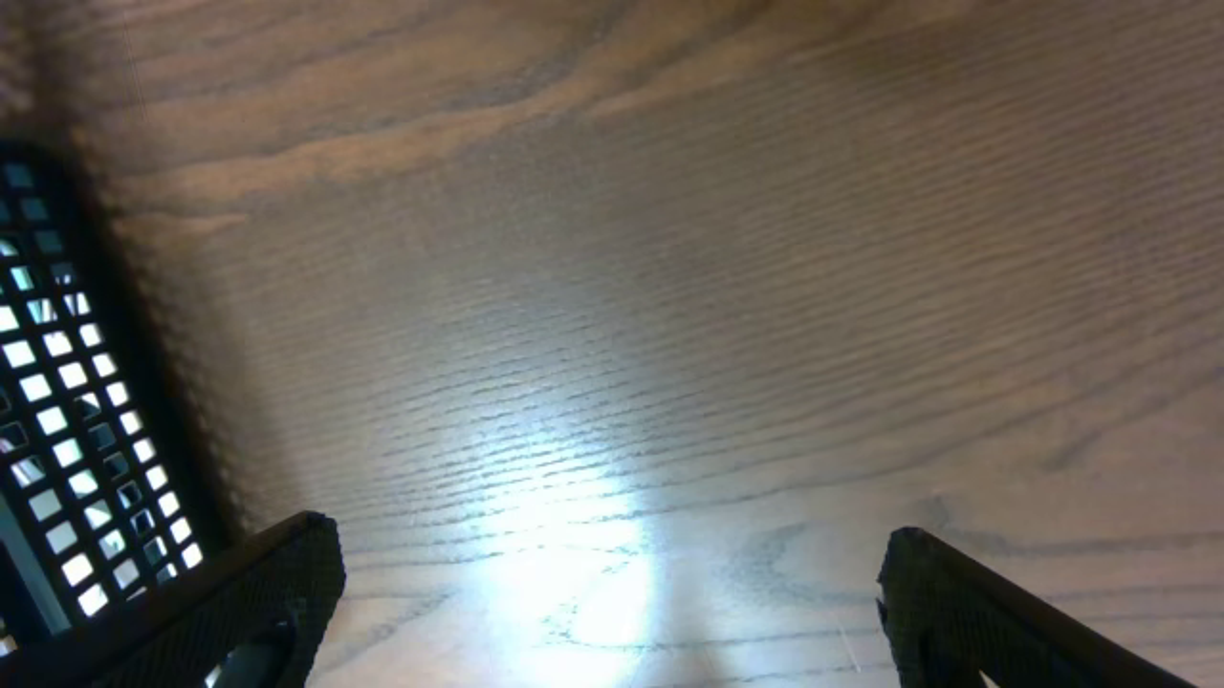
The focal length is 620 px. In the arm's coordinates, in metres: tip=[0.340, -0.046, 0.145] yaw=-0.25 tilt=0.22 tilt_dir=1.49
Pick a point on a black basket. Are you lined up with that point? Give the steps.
Black basket: at (108, 505)
Spot straight below the gripper: (623, 347)
Gap right in the picture ~ -0.185 m
Gap up in the picture ~ -0.050 m
Picture right, in the arm's axes = (cos(yaw), sin(yaw)) = (cos(-0.25), sin(-0.25)) = (0.969, -0.247)
Picture up, in the arm's axes = (-sin(yaw), cos(yaw)) = (0.247, 0.969)
Move = gap right * picture right + gap up * picture up = -0.185 * (0.969, -0.247) + (-0.050) * (0.247, 0.969) = (-0.192, -0.003) m
Target = tip + move = (0.340, -0.046) + (-0.192, -0.003) = (0.148, -0.049) m
Distance to move = sqrt((-0.192)**2 + (-0.003)**2) = 0.192 m
Lined up (within 0.02 m)? 0.192 >= 0.02, so no
